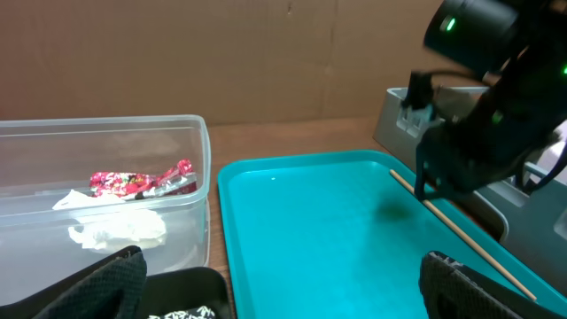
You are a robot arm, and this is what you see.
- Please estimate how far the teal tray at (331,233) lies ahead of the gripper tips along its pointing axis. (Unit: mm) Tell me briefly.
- Still 202 mm.
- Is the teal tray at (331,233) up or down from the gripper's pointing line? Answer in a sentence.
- Move down.
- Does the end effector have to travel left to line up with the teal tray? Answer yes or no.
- No
